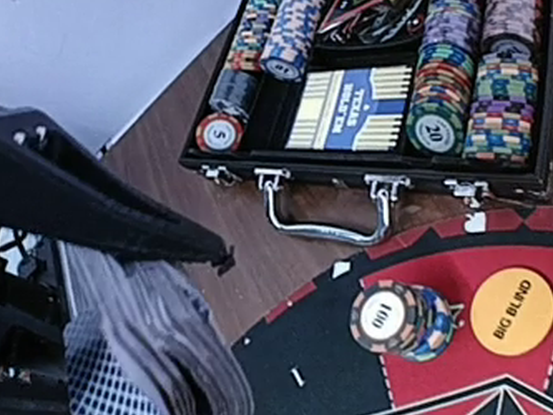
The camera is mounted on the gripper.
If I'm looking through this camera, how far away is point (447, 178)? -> 31.7 centimeters.
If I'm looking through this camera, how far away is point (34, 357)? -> 17.3 centimeters.
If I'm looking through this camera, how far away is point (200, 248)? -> 14.9 centimeters.
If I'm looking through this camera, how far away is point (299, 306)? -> 37.9 centimeters.
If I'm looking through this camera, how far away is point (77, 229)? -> 12.9 centimeters.
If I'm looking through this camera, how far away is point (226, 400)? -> 11.8 centimeters.
